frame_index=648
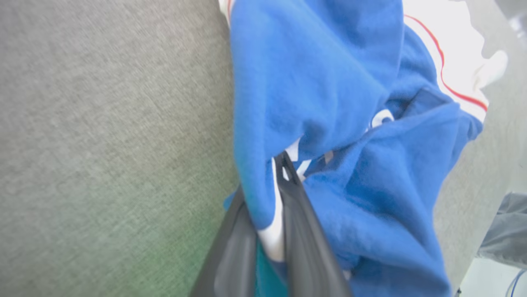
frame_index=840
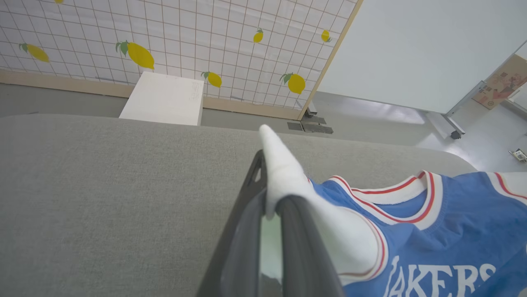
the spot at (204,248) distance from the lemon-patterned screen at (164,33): 68.0 cm
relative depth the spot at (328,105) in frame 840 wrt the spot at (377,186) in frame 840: 84.0 cm
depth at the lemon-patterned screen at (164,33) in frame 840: 64.0 cm
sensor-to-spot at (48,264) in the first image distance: 7.5 cm
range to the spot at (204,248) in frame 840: 21.8 cm
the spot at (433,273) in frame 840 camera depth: 19.6 cm
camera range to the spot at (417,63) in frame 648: 15.0 cm
